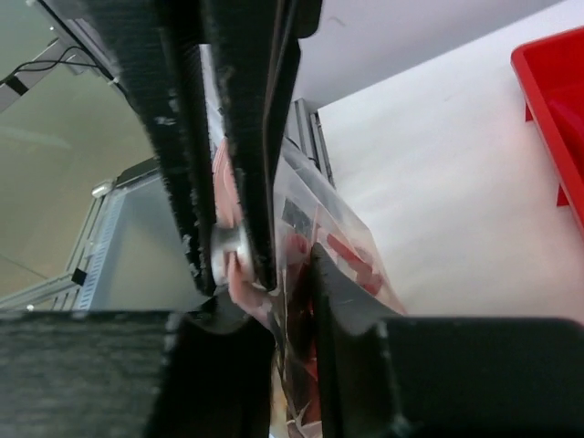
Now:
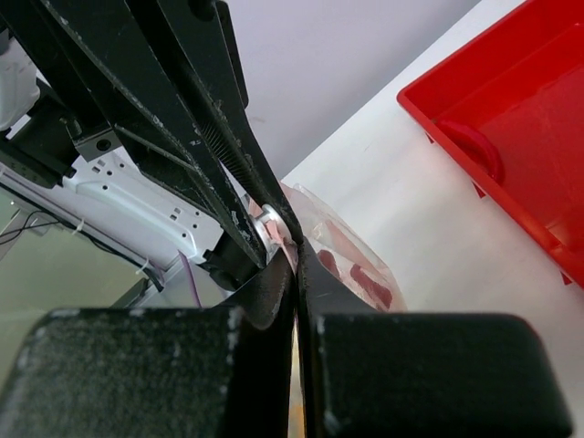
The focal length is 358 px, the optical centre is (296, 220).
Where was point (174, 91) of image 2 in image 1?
moved
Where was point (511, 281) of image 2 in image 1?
[558, 303]
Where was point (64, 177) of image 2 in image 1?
hidden
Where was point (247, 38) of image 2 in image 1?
out of view
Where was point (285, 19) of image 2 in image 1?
out of view
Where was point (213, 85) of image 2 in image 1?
moved
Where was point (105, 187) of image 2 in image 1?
hidden
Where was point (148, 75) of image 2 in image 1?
moved
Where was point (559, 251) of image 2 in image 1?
out of view
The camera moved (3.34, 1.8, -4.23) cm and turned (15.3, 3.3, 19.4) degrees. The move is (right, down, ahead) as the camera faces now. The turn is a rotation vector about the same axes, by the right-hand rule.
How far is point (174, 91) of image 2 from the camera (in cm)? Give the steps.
Same point in image 1: it moved, so can't triangulate
Depth ≈ 11.1 cm
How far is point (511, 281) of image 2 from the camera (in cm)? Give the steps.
Same point in image 1: (558, 303)
Lens distortion: small
With the camera's turn undone = (558, 303) rotated by (-15.3, -3.3, -19.4) degrees = (572, 309)
Disparity in x = 572 - 511 = 61 px
Pixels from centre = 572 - 296 = 276 px
Depth = (focal length · move right - pixels from centre · move ahead) / disparity = (358 · 3.34 - 276 · (-4.23)) / 61 = (1195.72 - (-1167.48)) / 61 = 2363.2 / 61 = 38.7 cm
